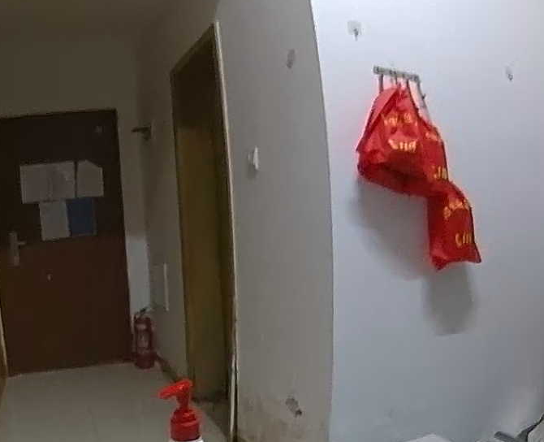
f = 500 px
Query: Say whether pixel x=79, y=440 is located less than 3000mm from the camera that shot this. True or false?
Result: true
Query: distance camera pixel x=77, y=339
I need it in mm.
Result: 3656
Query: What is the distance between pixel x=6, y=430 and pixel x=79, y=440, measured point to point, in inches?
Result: 20.3
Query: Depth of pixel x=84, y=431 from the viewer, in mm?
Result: 2436
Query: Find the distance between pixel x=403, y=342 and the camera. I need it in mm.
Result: 1650
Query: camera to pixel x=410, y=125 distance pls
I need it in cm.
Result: 154.5
